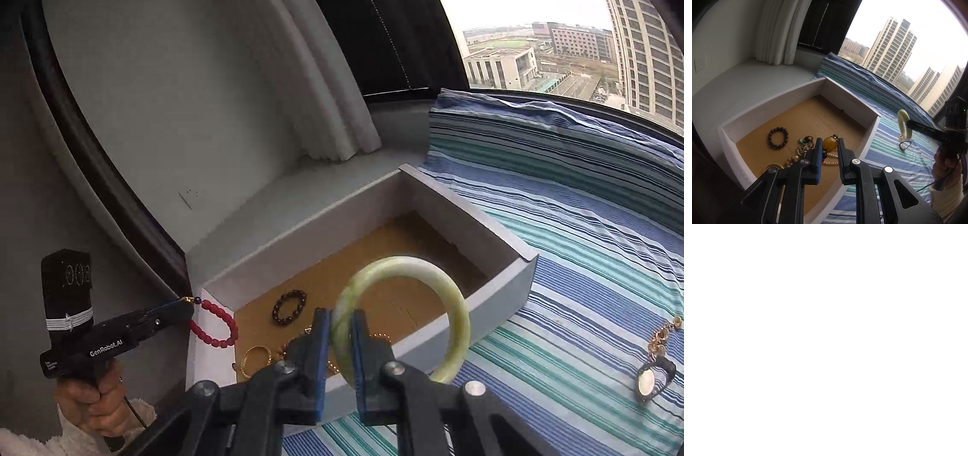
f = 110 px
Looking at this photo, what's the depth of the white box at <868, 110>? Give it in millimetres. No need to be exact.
The depth is 434 mm.

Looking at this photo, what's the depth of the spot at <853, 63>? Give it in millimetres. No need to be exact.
The depth is 764 mm.

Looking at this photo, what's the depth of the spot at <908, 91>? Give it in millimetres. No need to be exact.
The depth is 777 mm.

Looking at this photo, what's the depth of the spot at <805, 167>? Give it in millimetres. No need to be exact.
The depth is 72 mm.

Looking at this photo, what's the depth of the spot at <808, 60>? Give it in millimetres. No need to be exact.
The depth is 698 mm.

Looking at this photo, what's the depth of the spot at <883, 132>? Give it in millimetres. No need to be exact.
The depth is 519 mm.

